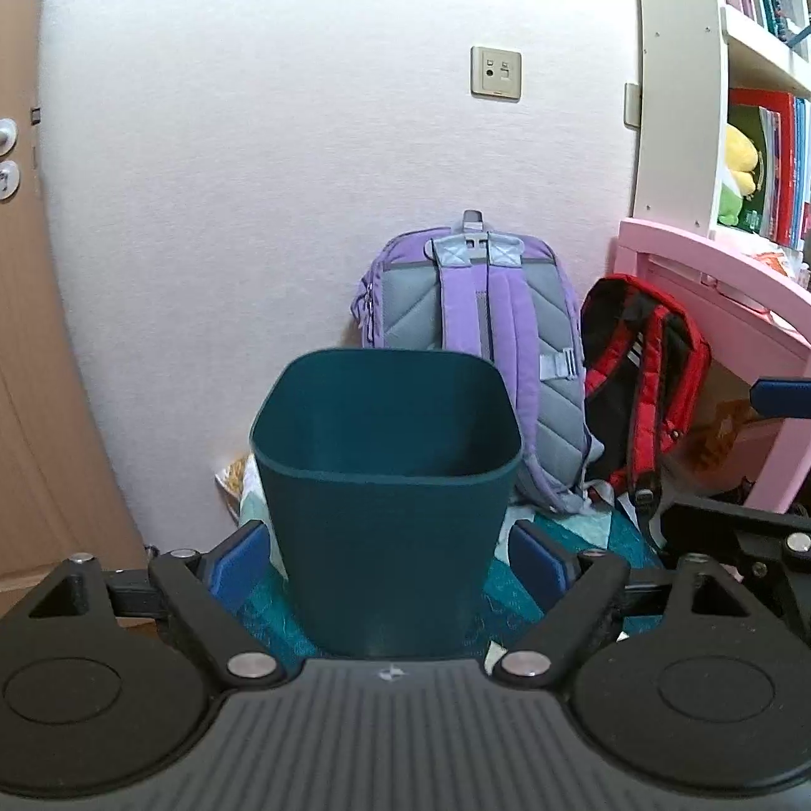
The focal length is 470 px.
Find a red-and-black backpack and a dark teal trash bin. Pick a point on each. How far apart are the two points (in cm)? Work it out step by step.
Red-and-black backpack: pixel (639, 386), depth ≈ 64.5 cm
Dark teal trash bin: pixel (385, 500), depth ≈ 32.8 cm
Gap across the image ≈ 39.5 cm
Depth gap = 64.5 − 32.8 = 31.7 cm
Straight-line distance = √(gap across the image² + depth gap²) = √(39.5² + 31.7²) = 50.6 cm
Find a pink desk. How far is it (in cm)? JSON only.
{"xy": [770, 298], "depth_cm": 42.6}
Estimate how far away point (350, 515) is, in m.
0.339
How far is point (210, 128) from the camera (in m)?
0.540
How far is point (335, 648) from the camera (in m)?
0.476
